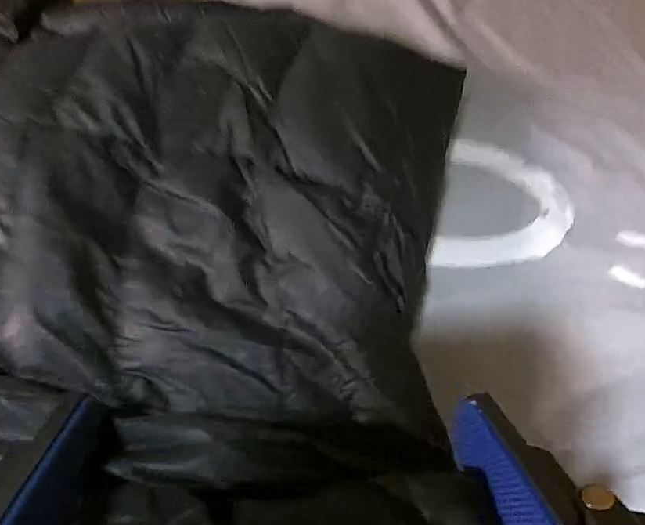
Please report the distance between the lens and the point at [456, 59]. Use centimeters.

23.3cm, roughly.

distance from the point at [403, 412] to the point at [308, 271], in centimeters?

Close to 4.6cm.

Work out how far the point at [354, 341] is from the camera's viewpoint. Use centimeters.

Maybe 12.4cm.

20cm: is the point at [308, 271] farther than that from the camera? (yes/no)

No.

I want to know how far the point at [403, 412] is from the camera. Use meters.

Roughly 0.118m.

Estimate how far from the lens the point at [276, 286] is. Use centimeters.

Its depth is about 13.2cm.

